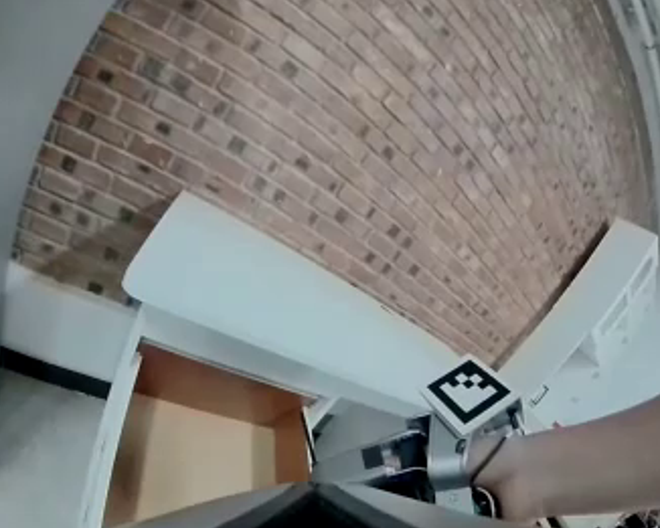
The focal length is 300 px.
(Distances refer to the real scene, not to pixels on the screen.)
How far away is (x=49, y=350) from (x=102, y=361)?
172mm

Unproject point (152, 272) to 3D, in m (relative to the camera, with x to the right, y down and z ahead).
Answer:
(-0.183, 0.003, 0.292)

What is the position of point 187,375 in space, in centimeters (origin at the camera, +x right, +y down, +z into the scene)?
(-20.6, 15.4, 39.1)

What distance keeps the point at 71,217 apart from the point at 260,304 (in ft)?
2.218

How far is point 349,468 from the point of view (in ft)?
0.726

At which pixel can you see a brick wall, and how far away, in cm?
[335, 81], 81.4 cm

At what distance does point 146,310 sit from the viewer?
12.26 inches

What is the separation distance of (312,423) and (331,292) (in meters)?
0.359

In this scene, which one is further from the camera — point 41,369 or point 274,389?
point 41,369

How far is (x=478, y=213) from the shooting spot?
115.9 centimetres

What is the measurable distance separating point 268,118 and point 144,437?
0.778 m

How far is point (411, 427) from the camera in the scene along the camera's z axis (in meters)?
0.226

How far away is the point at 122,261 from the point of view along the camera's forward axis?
0.769 metres

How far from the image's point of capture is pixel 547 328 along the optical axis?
1.478 m

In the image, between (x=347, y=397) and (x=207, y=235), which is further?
(x=207, y=235)

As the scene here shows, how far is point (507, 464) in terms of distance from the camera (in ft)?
0.592

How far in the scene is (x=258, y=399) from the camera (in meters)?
0.453

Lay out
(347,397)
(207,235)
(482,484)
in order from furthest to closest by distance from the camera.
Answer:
1. (207,235)
2. (347,397)
3. (482,484)
